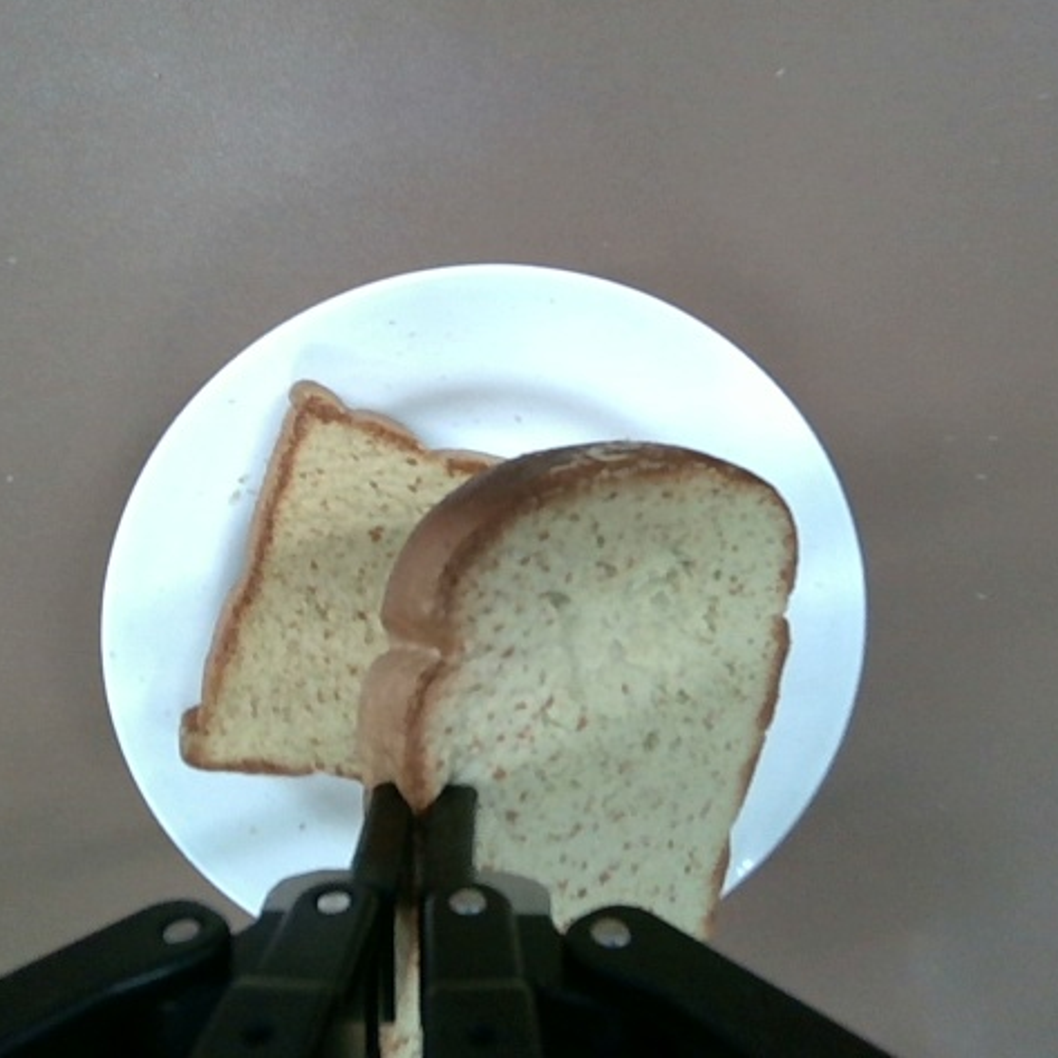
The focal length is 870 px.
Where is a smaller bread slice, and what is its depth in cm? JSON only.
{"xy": [352, 477], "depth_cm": 23.0}
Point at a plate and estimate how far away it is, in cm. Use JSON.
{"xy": [502, 359], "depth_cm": 24.3}
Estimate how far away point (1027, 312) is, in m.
0.274
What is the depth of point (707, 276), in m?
0.265
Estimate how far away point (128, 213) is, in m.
0.249
